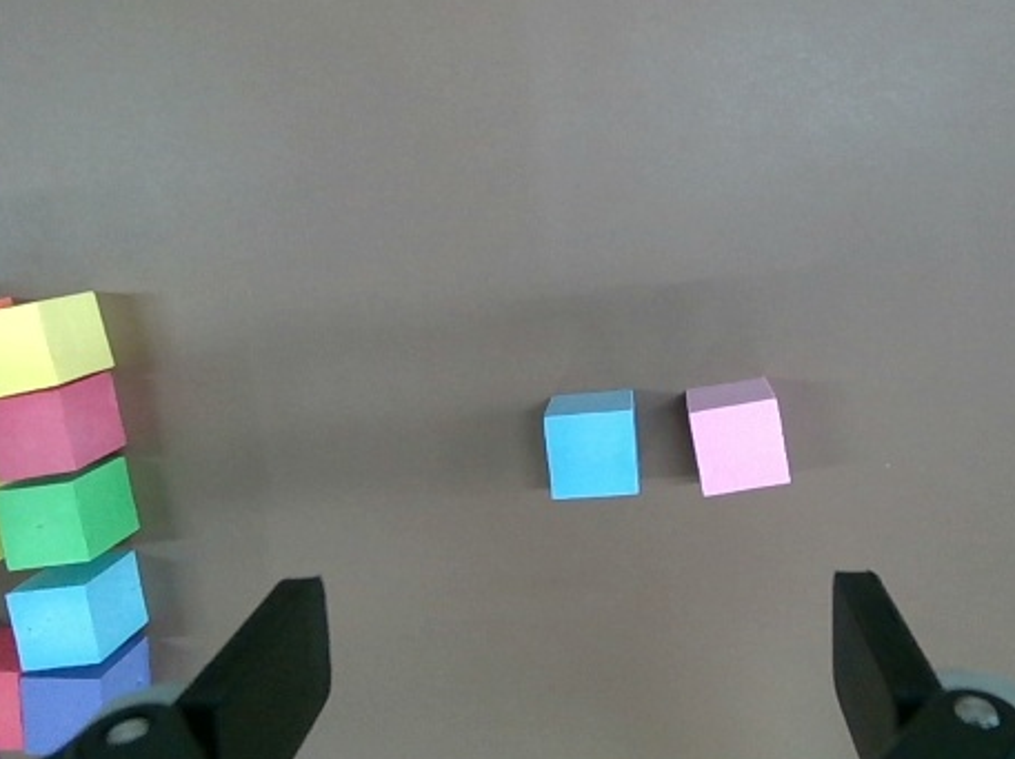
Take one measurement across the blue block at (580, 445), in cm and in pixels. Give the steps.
True span ~ 6.1 cm
Edge pixels: (548, 448), (636, 442)
Span in pixels = sqrt((636 - 548)**2 + (448 - 442)**2) = 88 px
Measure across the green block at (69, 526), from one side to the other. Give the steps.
True span ~ 6.2 cm
Edge pixels: (56, 479), (79, 562)
Span in pixels = sqrt((79 - 56)**2 + (562 - 479)**2) = 86 px
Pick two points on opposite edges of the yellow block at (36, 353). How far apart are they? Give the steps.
True span ~ 5.8 cm
Edge pixels: (27, 306), (43, 388)
Span in pixels = sqrt((43 - 27)**2 + (388 - 306)**2) = 84 px
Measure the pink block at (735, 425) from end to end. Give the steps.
True span ~ 7.2 cm
Edge pixels: (729, 385), (746, 488)
Span in pixels = sqrt((746 - 729)**2 + (488 - 385)**2) = 104 px
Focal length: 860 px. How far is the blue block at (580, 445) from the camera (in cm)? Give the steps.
Depth = focal length * true span / span in pixels = 860 * 6.1 / 88 = 59.6 cm
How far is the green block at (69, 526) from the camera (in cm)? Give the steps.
Depth = focal length * true span / span in pixels = 860 * 6.2 / 86 = 62.0 cm
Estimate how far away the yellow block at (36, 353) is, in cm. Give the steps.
Depth = focal length * true span / span in pixels = 860 * 5.8 / 84 = 59.4 cm
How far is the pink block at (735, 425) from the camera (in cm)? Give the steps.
Depth = focal length * true span / span in pixels = 860 * 7.2 / 104 = 59.5 cm
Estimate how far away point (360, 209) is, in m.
0.63
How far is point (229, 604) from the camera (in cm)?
67.6
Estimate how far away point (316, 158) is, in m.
0.63
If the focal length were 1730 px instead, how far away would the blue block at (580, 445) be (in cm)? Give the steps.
Depth = focal length * true span / span in pixels = 1730 * 6.1 / 88 = 119.9 cm
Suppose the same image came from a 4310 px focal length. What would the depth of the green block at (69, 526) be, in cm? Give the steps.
Depth = focal length * true span / span in pixels = 4310 * 6.2 / 86 = 310.7 cm
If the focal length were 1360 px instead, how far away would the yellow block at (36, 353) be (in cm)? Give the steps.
Depth = focal length * true span / span in pixels = 1360 * 5.8 / 84 = 93.9 cm
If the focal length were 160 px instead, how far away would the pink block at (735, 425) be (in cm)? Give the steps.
Depth = focal length * true span / span in pixels = 160 * 7.2 / 104 = 11.1 cm
